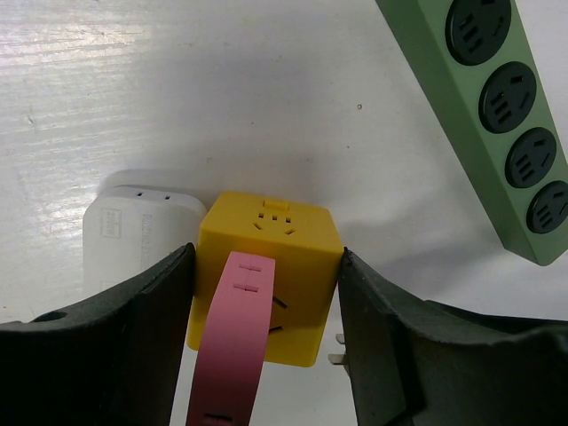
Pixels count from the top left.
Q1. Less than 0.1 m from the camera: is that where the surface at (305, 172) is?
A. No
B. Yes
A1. A

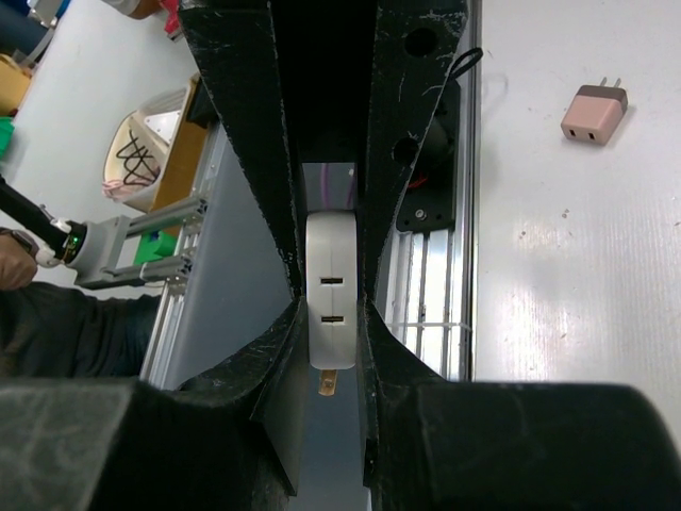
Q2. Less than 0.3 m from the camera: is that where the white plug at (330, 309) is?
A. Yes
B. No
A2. A

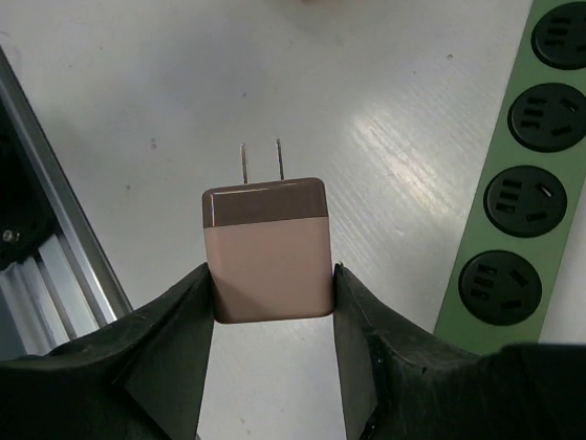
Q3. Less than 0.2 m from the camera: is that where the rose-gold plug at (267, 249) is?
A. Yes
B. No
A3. A

